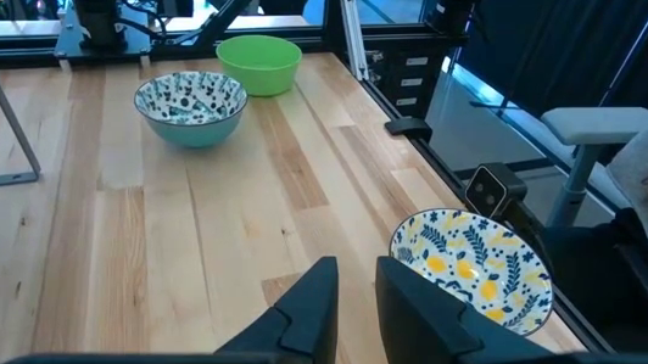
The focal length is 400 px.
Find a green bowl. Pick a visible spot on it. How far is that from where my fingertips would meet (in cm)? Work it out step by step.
Where the fingertips would meet: pixel (359, 277), depth ~ 11.0 cm
Green bowl: pixel (260, 57), depth ~ 60.3 cm
Ahead = object depth - fingertip depth = 60.3 - 11.0 = 49.3 cm
Right of the fingertips ~ -10.6 cm
Down from the fingertips ~ -25.0 cm
Straight-line distance = sqrt(ahead**2 + right**2 + down**2) = sqrt(49.3**2 + (-10.6)**2 + (-25.0)**2) = 56.3 cm
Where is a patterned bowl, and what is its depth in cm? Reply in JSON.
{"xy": [462, 251], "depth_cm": 34.2}
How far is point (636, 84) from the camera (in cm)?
172.3
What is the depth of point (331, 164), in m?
0.455
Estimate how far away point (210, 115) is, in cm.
48.4
